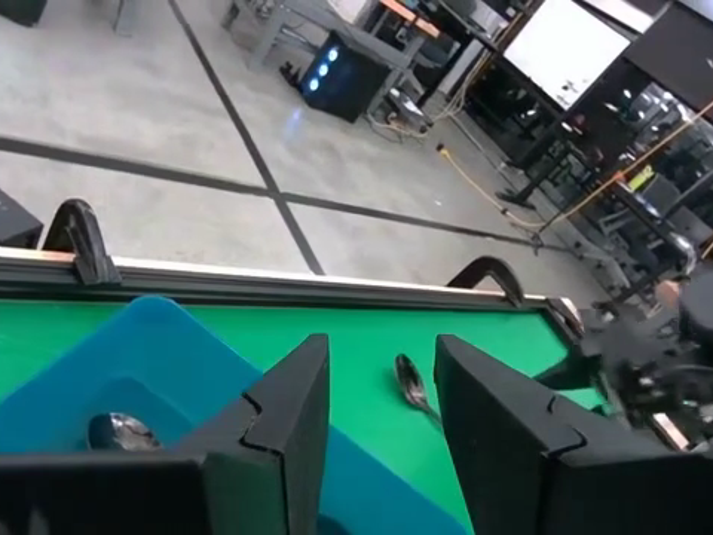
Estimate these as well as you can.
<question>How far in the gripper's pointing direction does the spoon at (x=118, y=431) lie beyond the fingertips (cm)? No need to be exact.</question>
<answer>Around 12 cm.</answer>
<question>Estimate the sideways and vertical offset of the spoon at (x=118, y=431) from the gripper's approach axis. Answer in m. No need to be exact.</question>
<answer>0.13 m to the left / 0.11 m down.</answer>
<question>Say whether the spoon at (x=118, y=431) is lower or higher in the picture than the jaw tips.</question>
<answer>Lower.</answer>
